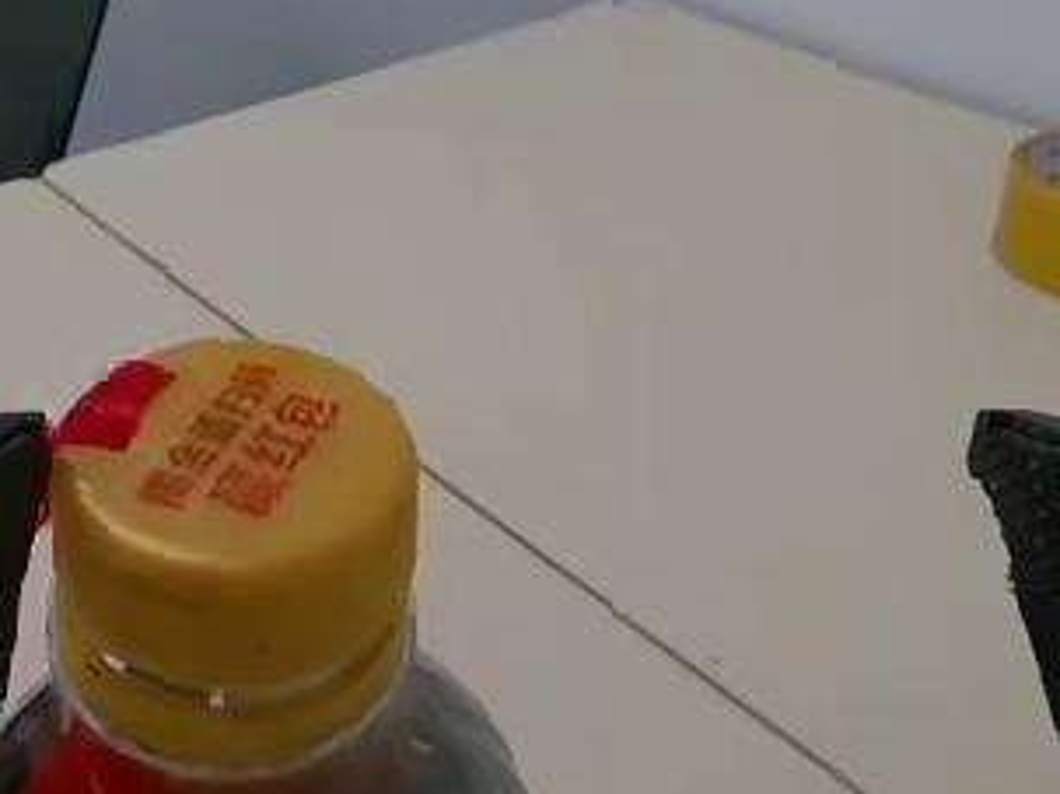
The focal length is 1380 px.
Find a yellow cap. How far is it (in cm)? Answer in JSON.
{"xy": [236, 526], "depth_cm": 9.4}
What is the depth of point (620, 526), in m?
0.371
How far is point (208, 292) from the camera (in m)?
0.493
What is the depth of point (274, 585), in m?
0.092
